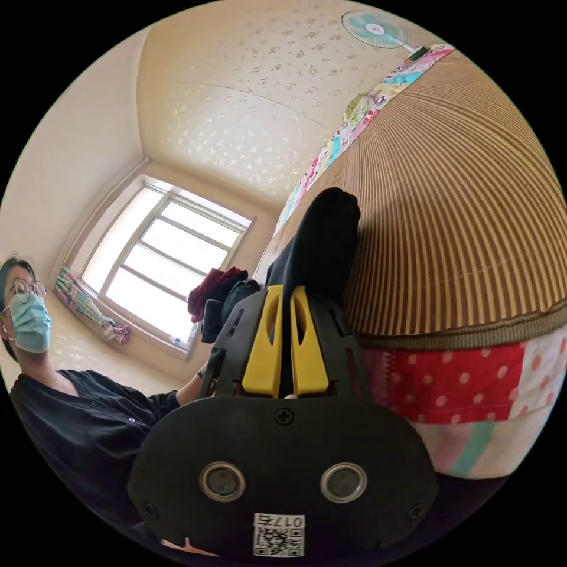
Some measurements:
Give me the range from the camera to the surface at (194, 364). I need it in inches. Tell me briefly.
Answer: The estimated depth of the surface at (194, 364) from the camera is 74.1 in.
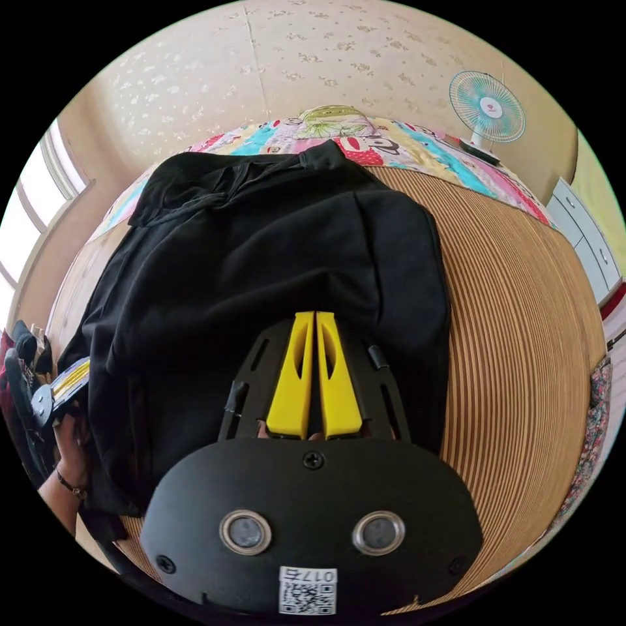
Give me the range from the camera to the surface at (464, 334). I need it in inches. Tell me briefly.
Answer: The estimated depth of the surface at (464, 334) from the camera is 5.9 in.
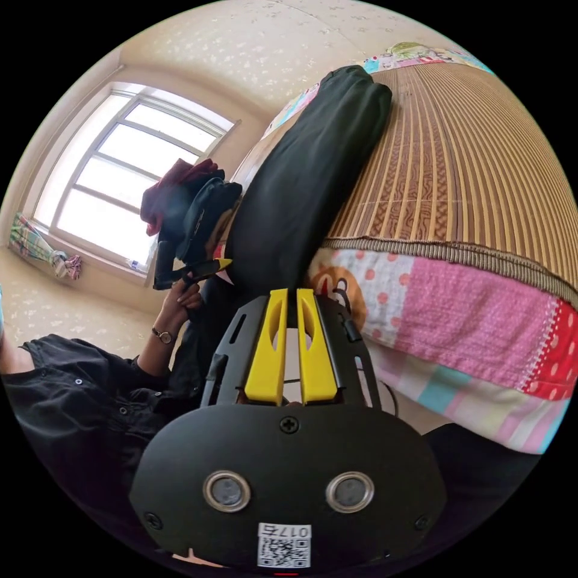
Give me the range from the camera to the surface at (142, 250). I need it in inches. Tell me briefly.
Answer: The estimated depth of the surface at (142, 250) from the camera is 60.0 in.
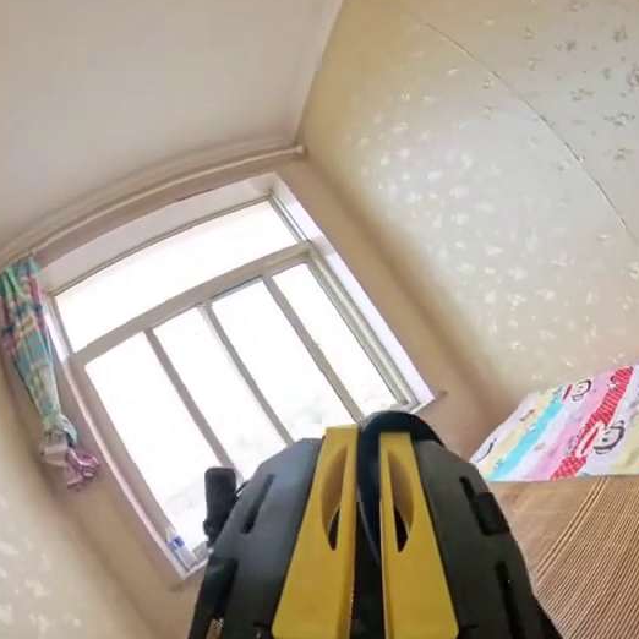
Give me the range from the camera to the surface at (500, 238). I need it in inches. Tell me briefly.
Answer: The estimated depth of the surface at (500, 238) from the camera is 80.6 in.
